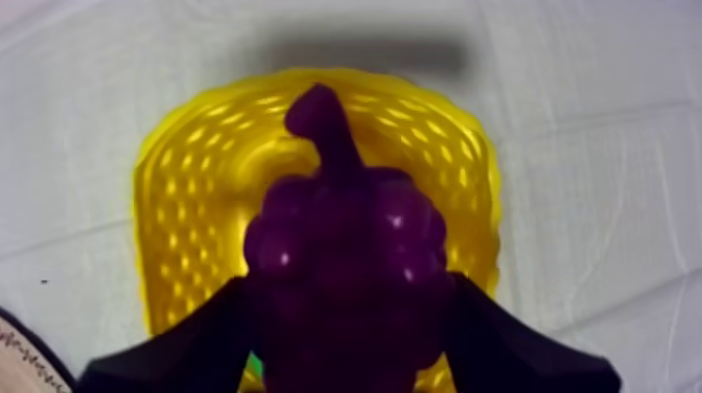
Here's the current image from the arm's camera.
dist the open yellow basket at <188, 210> to the spot at pixel <484, 155> ... 14.9 centimeters.
Distance (the spot at pixel <517, 148>, the spot at pixel <592, 285>) ... 13.7 centimeters.
depth reading for the open yellow basket at <188, 210> ... 19.7 centimeters.
